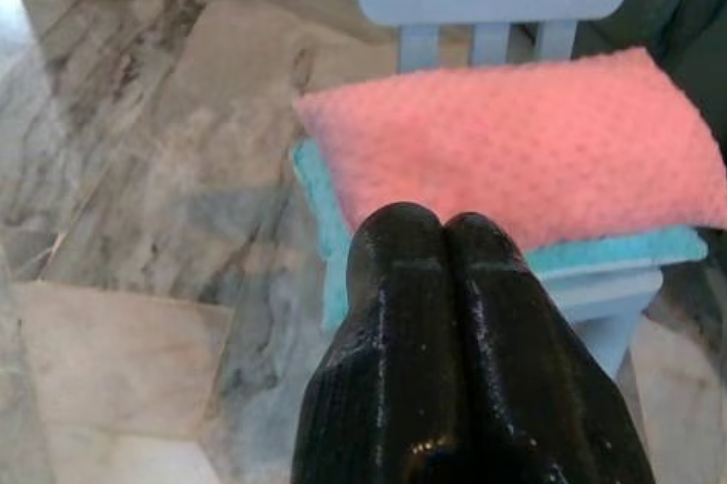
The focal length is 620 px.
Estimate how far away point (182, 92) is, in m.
1.291
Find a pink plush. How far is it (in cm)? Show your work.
Position in the image: (583, 149)
Endpoints: (333, 172), (711, 136)
Apparent size = √((711 − 333)² + (172 − 136)²) = 380 px
True size ≈ 41.3 cm
Distance = focal length × true size ÷ apparent size = 620 × 41.3 ÷ 380 = 67.4 cm
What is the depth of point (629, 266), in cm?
69.0
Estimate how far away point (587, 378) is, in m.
0.065
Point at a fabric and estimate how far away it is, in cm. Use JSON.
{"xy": [664, 246], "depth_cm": 69.0}
